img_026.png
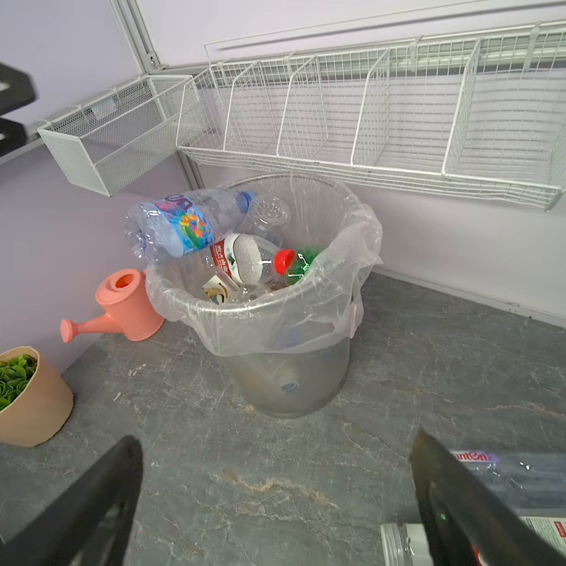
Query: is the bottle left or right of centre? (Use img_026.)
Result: left
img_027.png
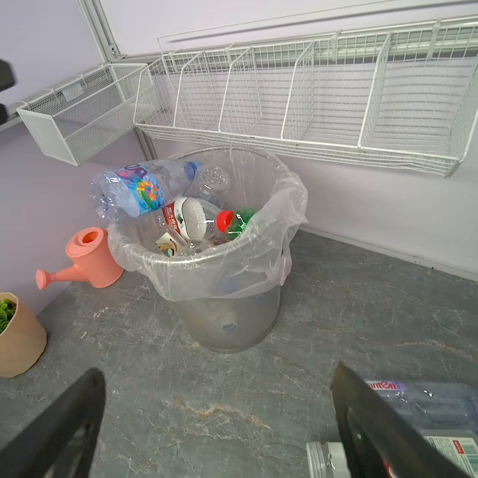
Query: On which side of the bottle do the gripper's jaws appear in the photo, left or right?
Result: right
